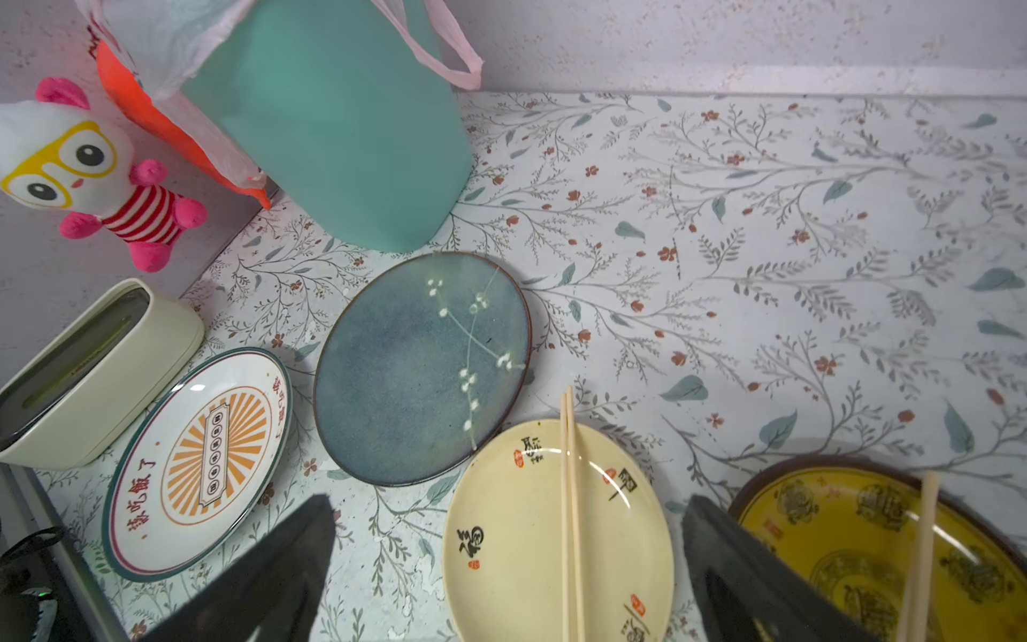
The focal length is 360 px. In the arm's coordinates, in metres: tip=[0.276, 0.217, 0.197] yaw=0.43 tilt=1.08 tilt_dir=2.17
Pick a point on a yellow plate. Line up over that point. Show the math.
Yellow plate: at (500, 540)
Where the gripper would land: (591, 554)
Gap right in the picture ≈ -0.063 m
Gap up in the picture ≈ 0.008 m
Picture right, in the arm's axes = (cos(yaw), sin(yaw)) = (cos(0.43), sin(0.43)) = (0.909, 0.417)
Picture up, in the arm's axes = (-sin(yaw), cos(yaw)) = (-0.417, 0.909)
Move = gap right * picture right + gap up * picture up = -0.063 * (0.909, 0.417) + 0.008 * (-0.417, 0.909) = (-0.061, -0.019) m
New position = tip + move = (0.276, 0.217) + (-0.061, -0.019) = (0.215, 0.198) m
Length of the move = sqrt((-0.061)^2 + (-0.019)^2) = 0.064 m
Already lined up (within 0.02 m)? 0.064 >= 0.02, so no
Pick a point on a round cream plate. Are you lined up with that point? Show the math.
Round cream plate: at (205, 449)
Where the gripper would land: (591, 554)
Gap right in the picture ≈ -0.380 m
Gap up in the picture ≈ 0.084 m
Picture right, in the arm's axes = (cos(yaw), sin(yaw)) = (cos(0.43), sin(0.43)) = (0.909, 0.417)
Picture up, in the arm's axes = (-sin(yaw), cos(yaw)) = (-0.417, 0.909)
Move = gap right * picture right + gap up * picture up = -0.380 * (0.909, 0.417) + 0.084 * (-0.417, 0.909) = (-0.380, -0.082) m
New position = tip + move = (0.276, 0.217) + (-0.380, -0.082) = (-0.104, 0.135) m
Length of the move = sqrt((-0.380)^2 + (-0.082)^2) = 0.389 m
Lined up (within 0.02 m)? 0.389 >= 0.02, so no
